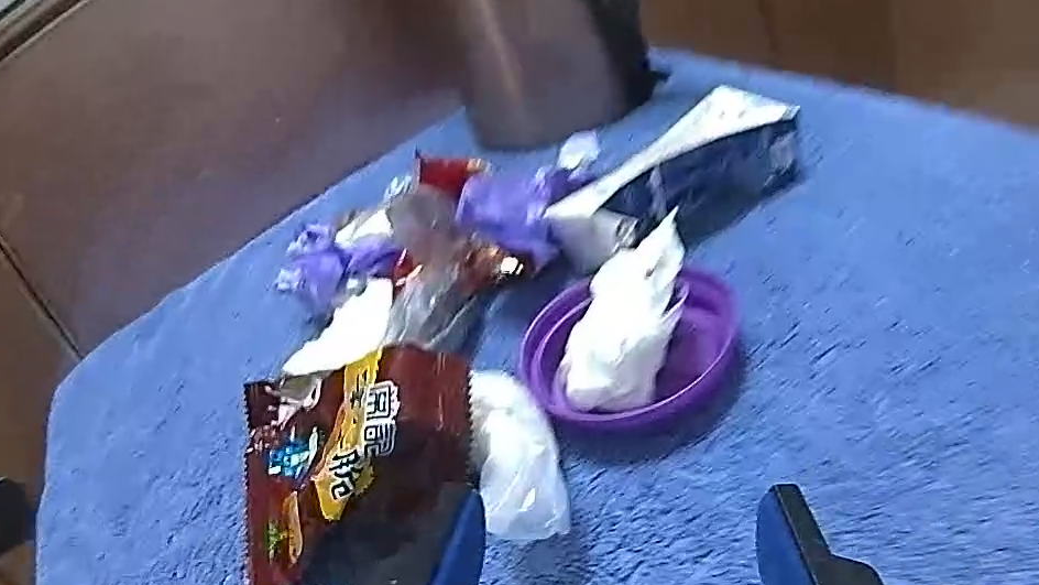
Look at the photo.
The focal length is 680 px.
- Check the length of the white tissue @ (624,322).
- 6.8 centimeters.
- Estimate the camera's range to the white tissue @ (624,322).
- 22.4 centimeters.
